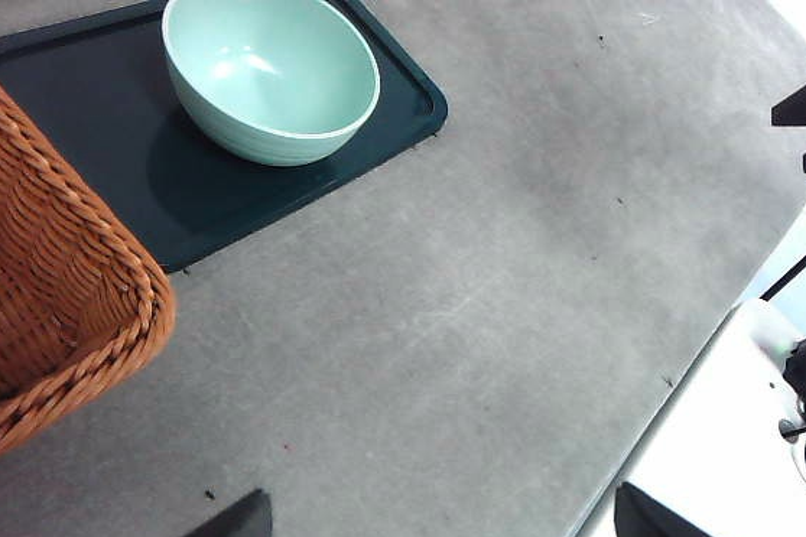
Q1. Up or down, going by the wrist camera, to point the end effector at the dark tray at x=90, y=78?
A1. up

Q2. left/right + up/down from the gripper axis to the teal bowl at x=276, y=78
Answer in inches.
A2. left by 4.4, then up by 3.4

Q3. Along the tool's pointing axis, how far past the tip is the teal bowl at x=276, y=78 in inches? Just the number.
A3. 14.2

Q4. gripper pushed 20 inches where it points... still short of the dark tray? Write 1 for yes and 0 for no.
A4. 0

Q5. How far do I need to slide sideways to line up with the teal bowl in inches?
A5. left by 4.4

